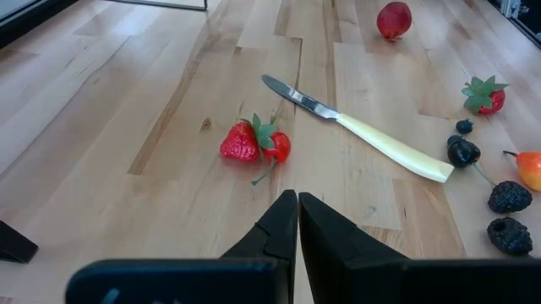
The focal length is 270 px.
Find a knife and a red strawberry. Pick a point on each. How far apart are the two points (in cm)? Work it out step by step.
Knife: pixel (425, 165), depth ≈ 22.9 cm
Red strawberry: pixel (239, 147), depth ≈ 22.2 cm
Difference in the image plane ≈ 15.6 cm
Depth difference = 22.9 − 22.2 = 0.7 cm
Straight-line distance = √(difference in the image plane² + depth difference²) = √(15.6² + 0.7²) = 15.6 cm
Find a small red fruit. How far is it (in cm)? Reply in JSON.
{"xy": [393, 22], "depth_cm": 38.3}
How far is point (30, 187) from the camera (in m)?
0.21
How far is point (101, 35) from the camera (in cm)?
36.3
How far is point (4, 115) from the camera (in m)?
0.25
